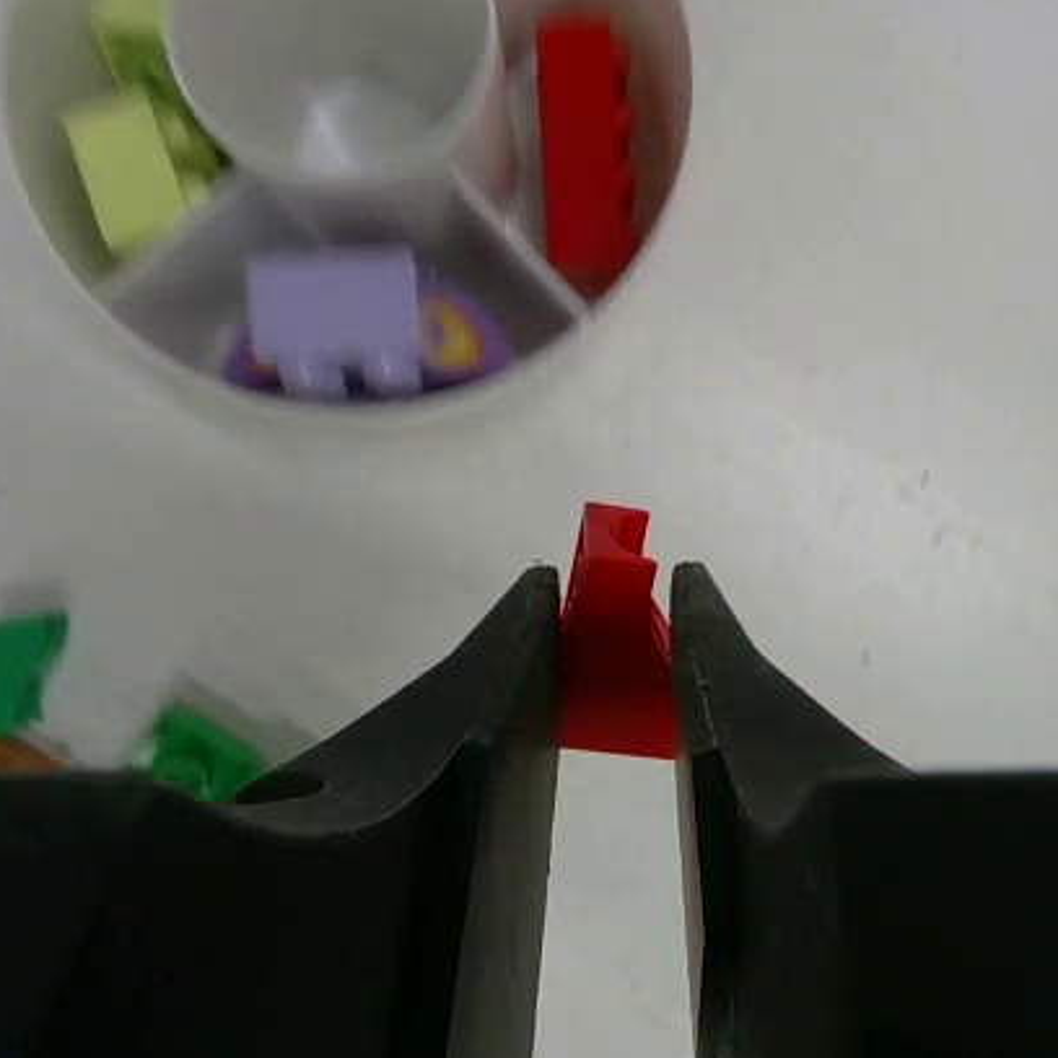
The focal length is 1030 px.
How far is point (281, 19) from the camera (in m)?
0.224
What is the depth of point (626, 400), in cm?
31.4
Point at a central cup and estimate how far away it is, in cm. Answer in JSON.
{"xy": [333, 6], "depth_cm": 23.3}
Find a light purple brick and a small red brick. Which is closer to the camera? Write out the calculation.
Light purple brick: pixel (333, 309), depth ≈ 19.5 cm
Small red brick: pixel (610, 548), depth ≈ 14.7 cm
Depths: 14.7 < 19.5
Closer: small red brick
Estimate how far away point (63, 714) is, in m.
0.295
